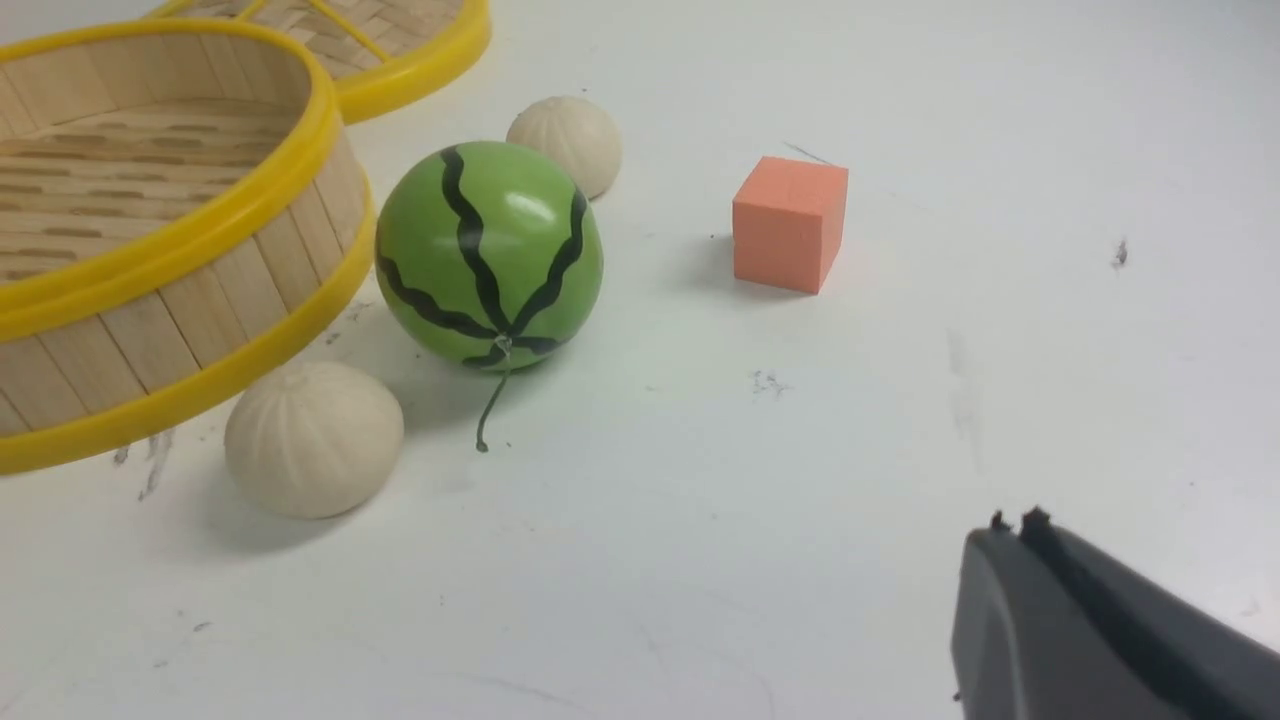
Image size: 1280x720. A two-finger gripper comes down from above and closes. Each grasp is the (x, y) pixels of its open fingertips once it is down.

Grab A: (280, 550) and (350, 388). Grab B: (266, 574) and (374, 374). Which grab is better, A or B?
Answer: A

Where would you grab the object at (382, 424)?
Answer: [[206, 462], [450, 456]]

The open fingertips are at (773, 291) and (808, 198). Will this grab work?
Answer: Yes

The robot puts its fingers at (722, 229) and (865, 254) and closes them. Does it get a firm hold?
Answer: Yes

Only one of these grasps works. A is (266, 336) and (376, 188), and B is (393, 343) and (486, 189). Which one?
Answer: B

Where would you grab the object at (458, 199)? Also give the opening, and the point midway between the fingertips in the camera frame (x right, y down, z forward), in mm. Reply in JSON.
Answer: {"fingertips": [[354, 265], [622, 226]], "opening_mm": 88, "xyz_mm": [-56, -43, 298]}

